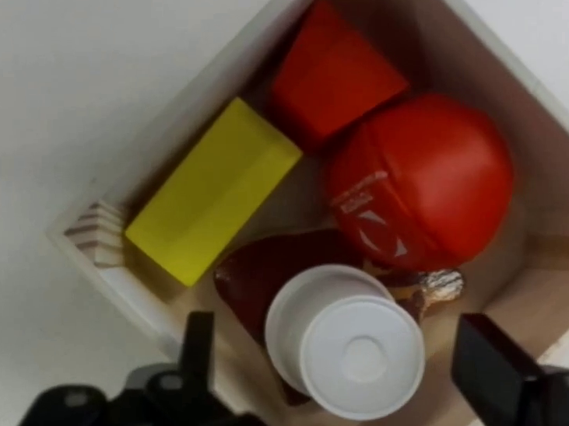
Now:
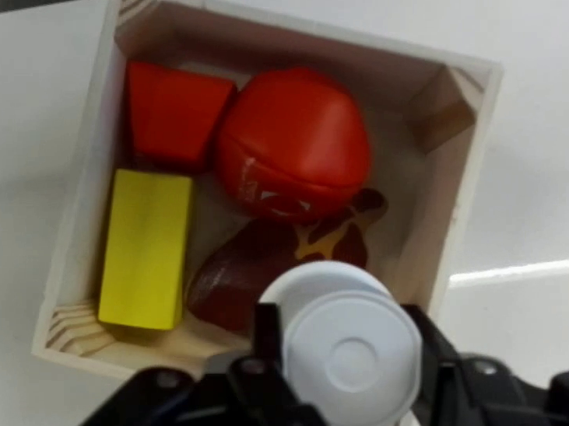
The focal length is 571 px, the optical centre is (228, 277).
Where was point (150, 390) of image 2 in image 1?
on the gripper
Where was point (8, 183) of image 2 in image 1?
[45, 152]
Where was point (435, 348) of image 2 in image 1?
on the gripper
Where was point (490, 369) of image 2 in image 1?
on the gripper
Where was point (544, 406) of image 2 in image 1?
on the gripper
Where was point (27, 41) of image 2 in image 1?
out of view
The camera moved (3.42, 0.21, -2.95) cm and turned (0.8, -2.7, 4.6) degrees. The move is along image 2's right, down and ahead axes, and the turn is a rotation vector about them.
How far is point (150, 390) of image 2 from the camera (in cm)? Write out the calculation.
Match in image 1: it moves with the camera, so can't triangulate
Depth by eye ~ 11.5 cm
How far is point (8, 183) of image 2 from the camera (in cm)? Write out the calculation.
Match in image 1: (45, 152)
Lens distortion: small
Corrected for the turn = (45, 152) rotated by (-0.8, 2.7, -4.6) degrees = (66, 176)
Shift in x = 66 - 8 = 58 px
Pixels from centre = 66 - 228 = -162 px
Depth = (focal length * move right - pixels from centre * move ahead) / shift = (571 * 3.42 - (-162) * (-2.95)) / 58 = (1952.82 - 477.9) / 58 = 1474.92 / 58 = 25.4 cm
